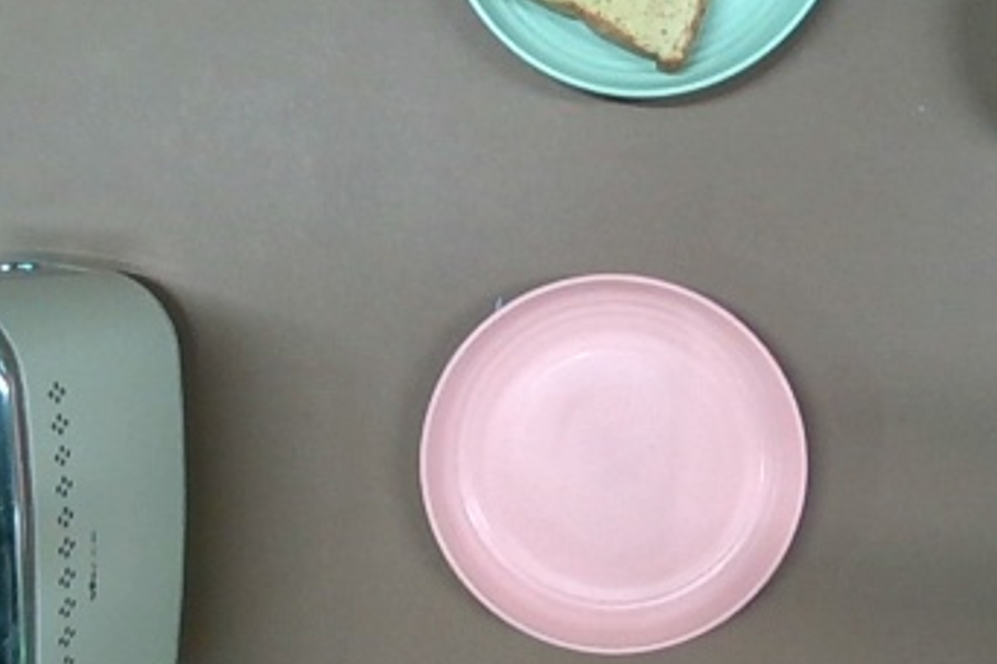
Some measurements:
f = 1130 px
Check whether the width of the pink plate is under 30 centimetres. (Y/N) Y
Let me know the depth of the pink plate. A rough figure will do. The pink plate lies at roughly 60 centimetres from the camera.
